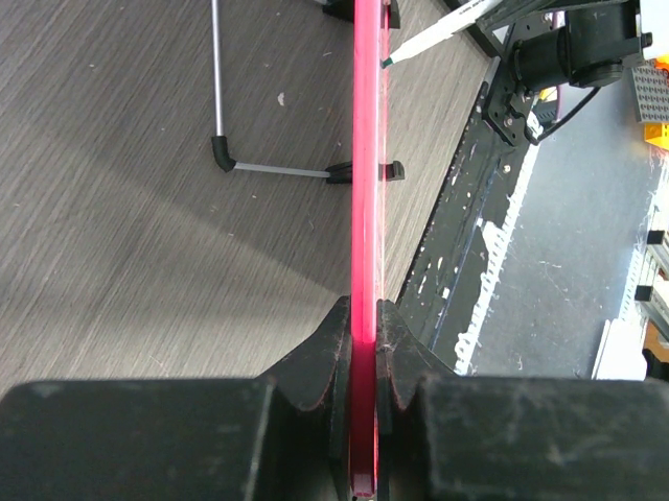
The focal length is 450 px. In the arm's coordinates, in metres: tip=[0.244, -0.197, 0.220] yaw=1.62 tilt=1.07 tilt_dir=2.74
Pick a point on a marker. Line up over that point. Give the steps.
Marker: at (442, 30)
Where the gripper would land: (182, 288)
Offset right in the image ~ 0.076 m
Offset up in the image ~ 0.133 m
Image right, in the arm's axes = (cos(yaw), sin(yaw)) = (cos(1.62), sin(1.62)) = (-0.049, 0.999)
Image up, in the arm's axes = (-sin(yaw), cos(yaw)) = (-0.999, -0.049)
Move = offset right * image right + offset up * image up = 0.076 * (-0.049, 0.999) + 0.133 * (-0.999, -0.049) = (-0.137, 0.069) m
Goal = tip + move = (0.244, -0.197) + (-0.137, 0.069) = (0.107, -0.128) m
Distance to move = sqrt((-0.137)**2 + 0.069**2) = 0.153 m
Already lined up (within 0.02 m)? 0.153 >= 0.02, so no
